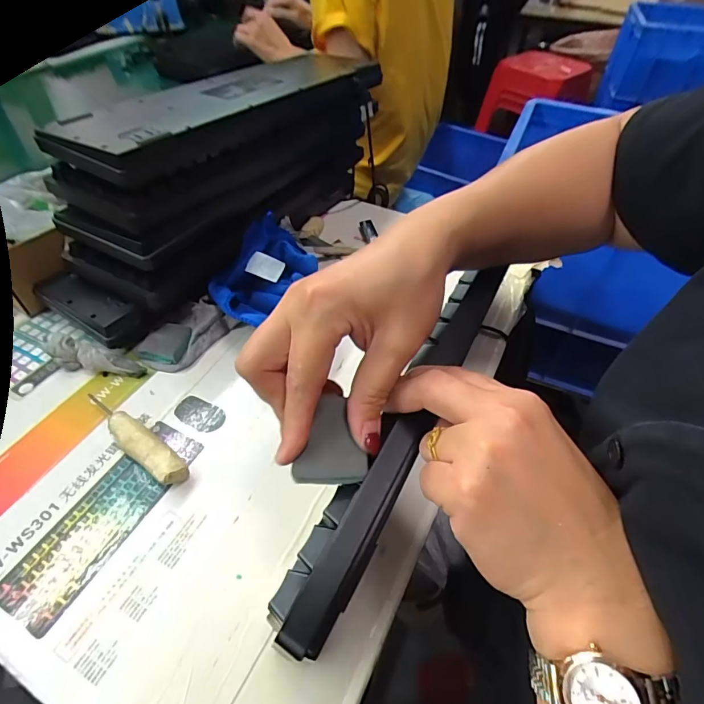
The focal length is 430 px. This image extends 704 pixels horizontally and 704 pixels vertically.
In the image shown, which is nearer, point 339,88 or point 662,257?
point 662,257

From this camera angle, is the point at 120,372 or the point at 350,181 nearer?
the point at 120,372

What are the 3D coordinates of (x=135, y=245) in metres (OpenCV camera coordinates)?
(-0.202, -0.099, 0.397)

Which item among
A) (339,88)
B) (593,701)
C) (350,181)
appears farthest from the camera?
(350,181)

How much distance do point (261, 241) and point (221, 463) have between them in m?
0.24

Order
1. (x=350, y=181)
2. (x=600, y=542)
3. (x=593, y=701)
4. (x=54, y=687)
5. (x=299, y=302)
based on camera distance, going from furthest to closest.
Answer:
(x=350, y=181), (x=54, y=687), (x=299, y=302), (x=600, y=542), (x=593, y=701)

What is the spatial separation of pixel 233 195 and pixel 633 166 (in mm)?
381

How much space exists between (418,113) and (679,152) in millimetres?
862

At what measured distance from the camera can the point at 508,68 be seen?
1.63 metres

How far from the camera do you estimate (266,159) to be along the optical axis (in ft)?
1.62

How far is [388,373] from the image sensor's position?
0.23 m

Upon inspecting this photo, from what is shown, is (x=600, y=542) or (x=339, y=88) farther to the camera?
(x=339, y=88)

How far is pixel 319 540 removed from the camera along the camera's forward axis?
0.696 feet

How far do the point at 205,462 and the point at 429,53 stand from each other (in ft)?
2.86

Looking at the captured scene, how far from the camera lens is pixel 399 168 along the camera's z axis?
91.9 centimetres

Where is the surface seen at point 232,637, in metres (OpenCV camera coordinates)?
(-0.082, 0.194, 0.290)

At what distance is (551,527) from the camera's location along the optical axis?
17.3 centimetres

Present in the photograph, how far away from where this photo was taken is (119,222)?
392mm

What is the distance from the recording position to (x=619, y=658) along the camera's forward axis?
0.509ft

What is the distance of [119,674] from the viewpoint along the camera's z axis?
0.28m

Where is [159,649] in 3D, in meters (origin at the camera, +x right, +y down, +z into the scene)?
(-0.129, 0.199, 0.285)

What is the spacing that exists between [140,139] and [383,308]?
0.31m

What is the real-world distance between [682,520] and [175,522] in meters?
0.33
